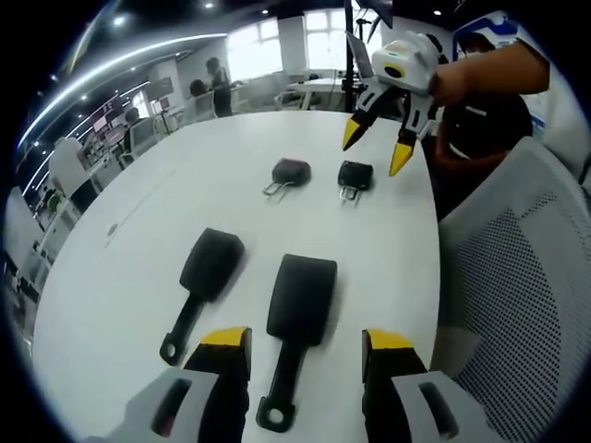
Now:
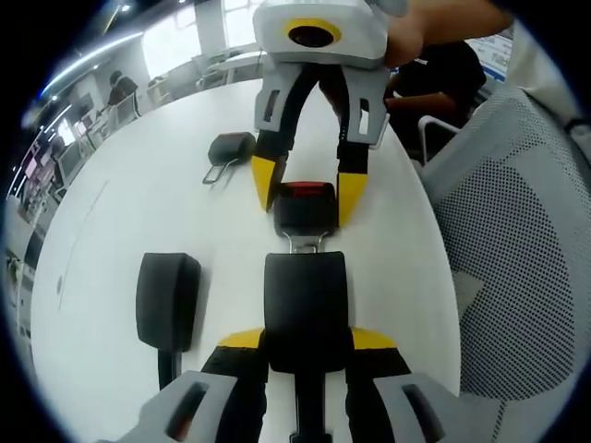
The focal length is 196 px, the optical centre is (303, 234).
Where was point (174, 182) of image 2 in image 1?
[241, 185]
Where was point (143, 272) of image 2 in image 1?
[201, 239]
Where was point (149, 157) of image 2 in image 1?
[222, 158]
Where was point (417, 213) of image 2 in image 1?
[424, 254]
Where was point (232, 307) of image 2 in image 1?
[257, 283]
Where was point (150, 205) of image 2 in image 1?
[217, 196]
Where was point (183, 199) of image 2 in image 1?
[244, 200]
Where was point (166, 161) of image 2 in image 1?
[237, 166]
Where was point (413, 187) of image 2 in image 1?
[428, 233]
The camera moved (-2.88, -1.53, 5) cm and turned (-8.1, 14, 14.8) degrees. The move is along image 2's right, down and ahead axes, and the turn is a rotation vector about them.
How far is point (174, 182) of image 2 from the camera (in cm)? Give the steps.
Match in image 1: (241, 185)
Lens distortion: too large to triangulate
Depth ≈ 21.0 cm
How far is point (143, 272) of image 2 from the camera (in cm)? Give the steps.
Match in image 1: (201, 239)
Lens distortion: too large to triangulate
Depth ≈ 11.8 cm
